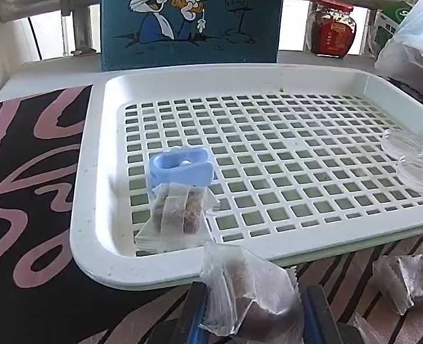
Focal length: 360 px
Based on this photo, what's the distance between the point at [361, 46] and the wrapped brown cube at pixel [178, 213]? In mm, please. Answer: 591
Measure the point at [341, 83] to the point at [46, 201], straight line. In mm, please. Answer: 329
Judge whether the wrapped brown cube at pixel [178, 213] lies more than 400mm away from the camera. (Y/N) Answer: N
Is the point at [260, 210] at less than 430mm from the camera? (Y/N) Answer: Y
How far is the point at [310, 187] from me, looking through this camera? In mm, please. Answer: 233
